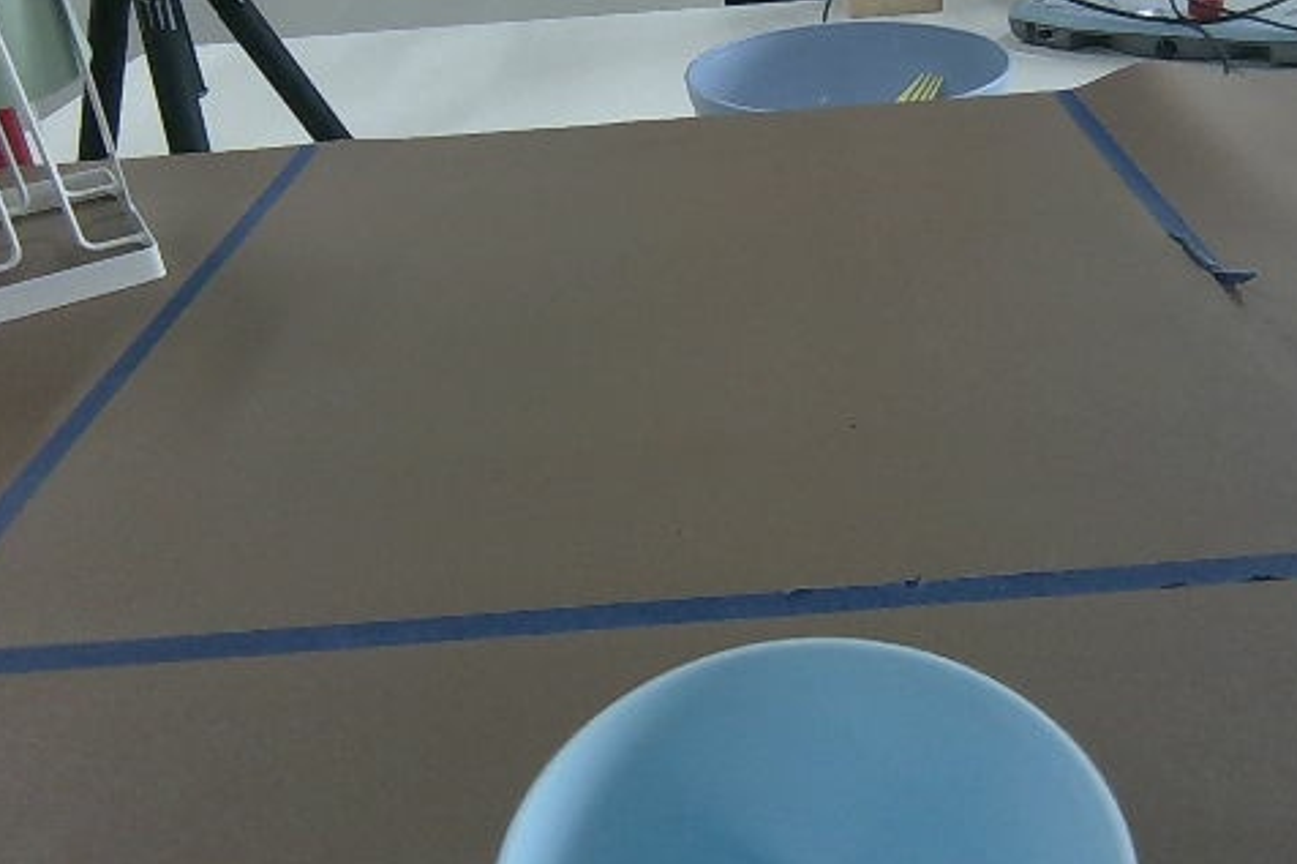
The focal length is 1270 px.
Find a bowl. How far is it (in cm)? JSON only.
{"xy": [826, 794], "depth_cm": 20.5}
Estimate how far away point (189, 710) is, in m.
0.30
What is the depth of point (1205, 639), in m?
0.30
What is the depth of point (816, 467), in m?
0.38
